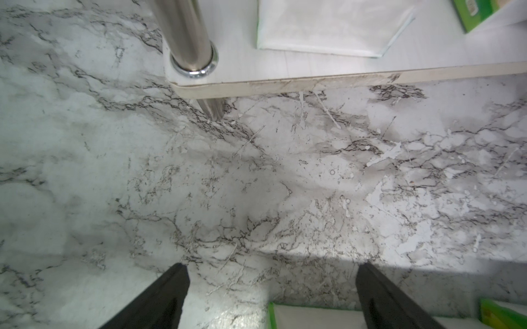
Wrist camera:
Question: What is the projected distance from the fingertips to the outer white pack at x=355, y=28 along the approach direction?
[a] 119 mm [b] 73 mm [c] 196 mm [d] 322 mm
Answer: b

Question: vertical offset of the outer white pack at x=355, y=28 from the tool axis in the end effector's frame?
[a] down: 108 mm [b] up: 108 mm
Answer: b

Question: Could you work out how far sideways the hand needs to shift to line up with the outer white pack at x=355, y=28?
[a] right: 52 mm [b] left: 52 mm
Answer: a

